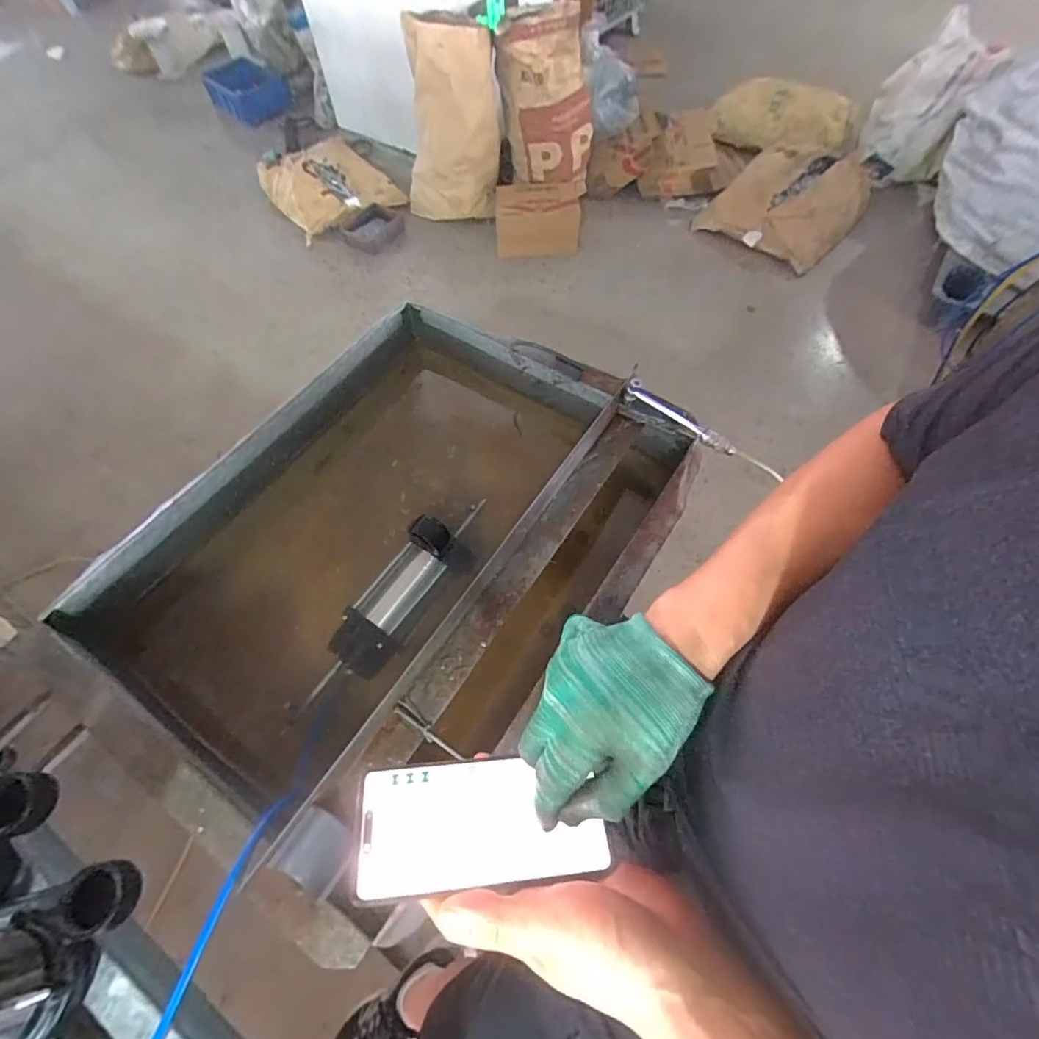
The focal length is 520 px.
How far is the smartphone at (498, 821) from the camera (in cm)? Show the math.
Edge pixels: (354, 856), (605, 825)
Real span across the line of sight ~ 16.8 cm
Apparent span = sqrt((605 - 354)**2 + (856 - 825)**2) = 253 px
Distance = focal length * real span / apparent span = 520 * 16.8 / 253 = 34.5 cm
